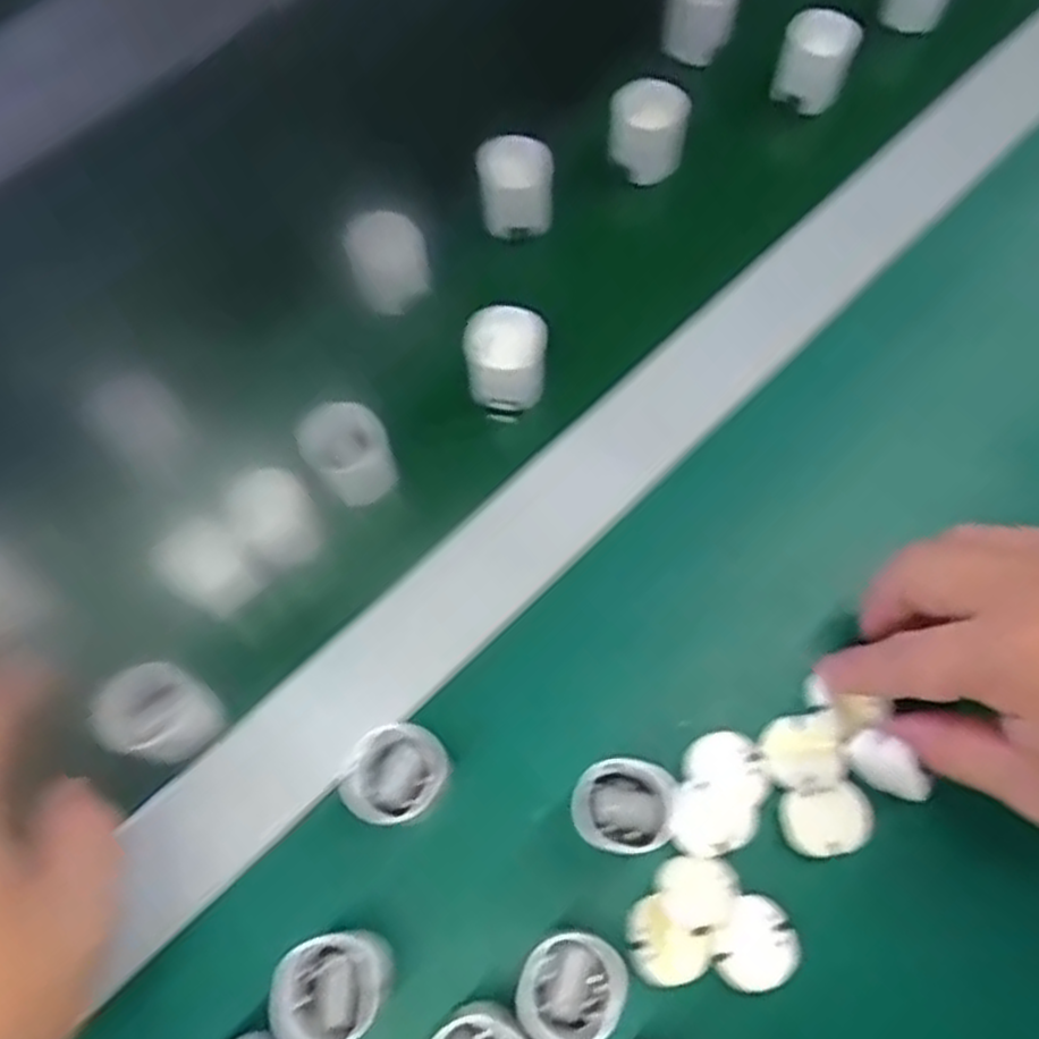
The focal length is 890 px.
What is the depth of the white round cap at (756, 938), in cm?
29.2
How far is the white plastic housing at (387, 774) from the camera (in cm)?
29.9
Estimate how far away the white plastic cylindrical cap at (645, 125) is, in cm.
41.3
